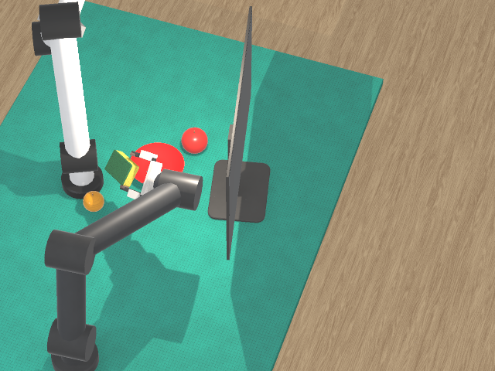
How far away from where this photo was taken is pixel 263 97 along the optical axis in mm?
4372

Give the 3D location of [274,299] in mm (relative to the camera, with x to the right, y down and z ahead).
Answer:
(78, 322, 3921)

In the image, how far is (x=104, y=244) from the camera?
355.6 centimetres

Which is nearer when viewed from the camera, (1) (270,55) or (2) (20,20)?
(1) (270,55)

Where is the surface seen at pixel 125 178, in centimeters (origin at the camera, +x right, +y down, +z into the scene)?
(-34.6, -1.9, 394.3)

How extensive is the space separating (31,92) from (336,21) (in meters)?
1.61

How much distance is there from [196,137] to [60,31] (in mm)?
683

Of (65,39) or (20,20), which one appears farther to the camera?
(20,20)

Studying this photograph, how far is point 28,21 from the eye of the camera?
18.172ft

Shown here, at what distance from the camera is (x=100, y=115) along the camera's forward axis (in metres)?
4.32

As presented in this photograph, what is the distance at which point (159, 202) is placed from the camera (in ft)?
12.11

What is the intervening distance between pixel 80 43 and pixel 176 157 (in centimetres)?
58.5

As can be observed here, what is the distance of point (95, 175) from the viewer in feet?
13.58

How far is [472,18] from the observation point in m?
5.56

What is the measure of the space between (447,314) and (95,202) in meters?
1.37

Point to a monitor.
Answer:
(240, 173)

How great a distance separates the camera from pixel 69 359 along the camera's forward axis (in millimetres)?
3723
